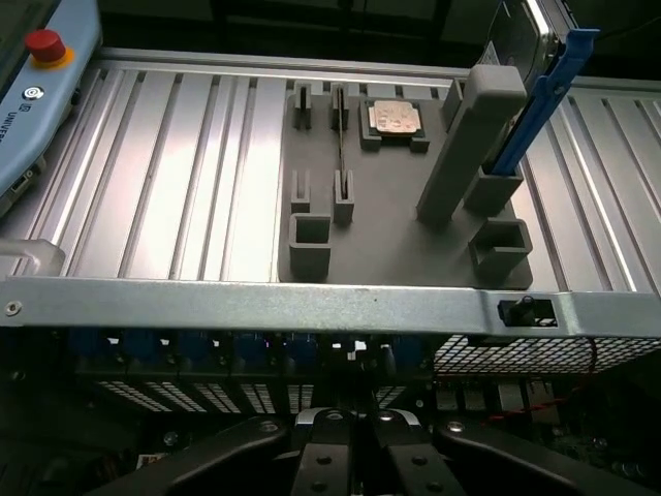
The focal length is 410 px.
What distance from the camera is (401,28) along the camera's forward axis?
1120 mm

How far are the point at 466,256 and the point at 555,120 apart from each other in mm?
225

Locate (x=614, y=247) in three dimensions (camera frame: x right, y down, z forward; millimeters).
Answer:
(259, -5, 366)

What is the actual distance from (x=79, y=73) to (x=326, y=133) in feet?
0.800

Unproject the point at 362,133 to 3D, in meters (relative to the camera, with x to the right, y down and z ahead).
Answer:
(0.032, -0.117, 0.398)

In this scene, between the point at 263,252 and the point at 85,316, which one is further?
the point at 263,252

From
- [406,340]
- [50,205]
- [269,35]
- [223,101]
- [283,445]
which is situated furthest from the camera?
[269,35]

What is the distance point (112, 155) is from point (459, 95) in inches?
13.21

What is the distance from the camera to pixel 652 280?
0.349m

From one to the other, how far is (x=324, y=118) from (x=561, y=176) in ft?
0.808

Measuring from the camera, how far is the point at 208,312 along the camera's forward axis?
131 mm

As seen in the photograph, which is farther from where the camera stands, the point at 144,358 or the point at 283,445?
the point at 144,358

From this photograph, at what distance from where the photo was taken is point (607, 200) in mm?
392

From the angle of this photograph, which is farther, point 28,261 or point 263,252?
point 263,252

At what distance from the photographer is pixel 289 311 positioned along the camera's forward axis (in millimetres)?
133

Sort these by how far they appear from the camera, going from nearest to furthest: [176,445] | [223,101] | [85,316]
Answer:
1. [85,316]
2. [176,445]
3. [223,101]

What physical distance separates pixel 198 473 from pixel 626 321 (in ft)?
0.468

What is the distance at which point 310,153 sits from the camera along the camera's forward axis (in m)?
0.397

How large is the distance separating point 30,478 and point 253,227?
0.764ft

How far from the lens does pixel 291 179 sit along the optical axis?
13.71 inches

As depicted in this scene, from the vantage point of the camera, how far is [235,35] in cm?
118.7

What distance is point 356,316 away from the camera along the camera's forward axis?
0.439 ft

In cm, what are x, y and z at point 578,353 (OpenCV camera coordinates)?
(12.8, 5.2, 20.7)
